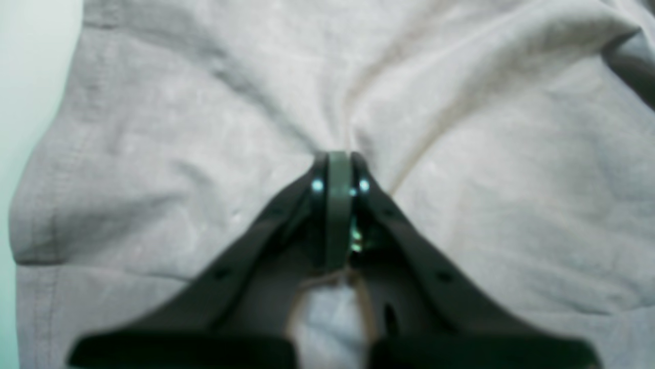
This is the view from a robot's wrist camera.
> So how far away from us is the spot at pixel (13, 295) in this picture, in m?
0.106 metres
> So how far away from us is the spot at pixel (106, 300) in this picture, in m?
0.111 metres
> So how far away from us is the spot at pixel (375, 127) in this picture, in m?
0.124 metres
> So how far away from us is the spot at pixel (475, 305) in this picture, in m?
0.057 metres
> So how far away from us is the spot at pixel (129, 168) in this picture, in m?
0.113 metres
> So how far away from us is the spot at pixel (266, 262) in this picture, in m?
0.073 metres
